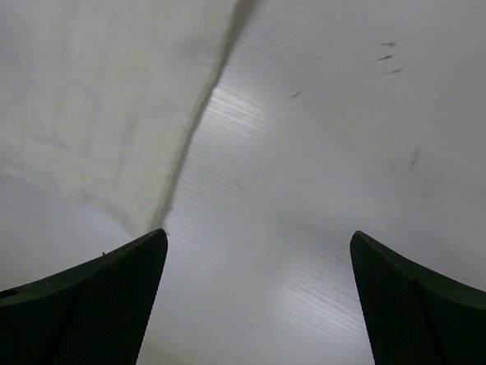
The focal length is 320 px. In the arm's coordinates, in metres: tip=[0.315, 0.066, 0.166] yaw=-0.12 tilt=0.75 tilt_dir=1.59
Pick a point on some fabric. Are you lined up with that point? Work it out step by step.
Fabric: at (107, 80)
Going straight down, the gripper lands at: (286, 194)
Error right in the image ≈ -0.170 m
Error up in the image ≈ 0.105 m
Image right, in the arm's axes = (cos(yaw), sin(yaw)) = (cos(-0.12), sin(-0.12)) = (0.993, -0.120)
Image up, in the arm's axes = (-sin(yaw), cos(yaw)) = (0.120, 0.993)
Move = error right × image right + error up × image up = -0.170 × (0.993, -0.120) + 0.105 × (0.120, 0.993) = (-0.156, 0.125) m
Goal = tip + move = (0.315, 0.066) + (-0.156, 0.125) = (0.159, 0.191) m
Distance to move = √((-0.156)² + 0.125²) = 0.200 m
Lined up (within 0.02 m)? 0.200 ≥ 0.02, so no
